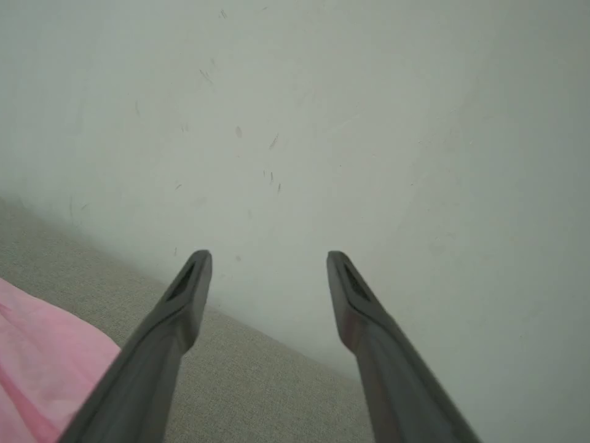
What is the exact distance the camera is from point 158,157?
1.777ft

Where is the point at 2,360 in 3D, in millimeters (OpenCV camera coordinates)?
(-247, 119, 230)

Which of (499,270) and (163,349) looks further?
(499,270)

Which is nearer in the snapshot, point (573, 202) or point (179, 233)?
point (573, 202)

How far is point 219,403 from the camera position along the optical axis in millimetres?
302

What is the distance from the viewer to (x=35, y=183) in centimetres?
61.4

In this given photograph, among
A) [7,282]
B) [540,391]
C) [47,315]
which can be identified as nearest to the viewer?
[47,315]

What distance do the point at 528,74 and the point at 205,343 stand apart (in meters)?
0.55

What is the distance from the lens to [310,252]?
1.723 ft

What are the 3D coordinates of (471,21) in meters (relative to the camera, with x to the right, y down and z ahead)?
(0.233, -0.265, 0.408)

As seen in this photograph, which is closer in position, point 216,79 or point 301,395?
point 301,395

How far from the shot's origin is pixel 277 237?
531mm

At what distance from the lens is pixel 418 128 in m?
0.45

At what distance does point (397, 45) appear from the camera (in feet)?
1.41

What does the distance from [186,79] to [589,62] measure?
572 mm

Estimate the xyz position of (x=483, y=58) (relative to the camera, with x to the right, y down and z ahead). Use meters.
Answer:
(0.251, -0.218, 0.415)

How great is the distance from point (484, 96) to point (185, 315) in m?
0.49

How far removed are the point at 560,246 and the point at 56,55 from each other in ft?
3.00

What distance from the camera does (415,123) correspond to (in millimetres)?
449

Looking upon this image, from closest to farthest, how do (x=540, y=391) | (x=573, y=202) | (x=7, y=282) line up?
(x=7, y=282)
(x=573, y=202)
(x=540, y=391)

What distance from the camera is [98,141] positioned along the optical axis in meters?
0.56

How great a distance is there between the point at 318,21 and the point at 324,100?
0.365 ft

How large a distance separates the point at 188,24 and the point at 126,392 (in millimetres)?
568
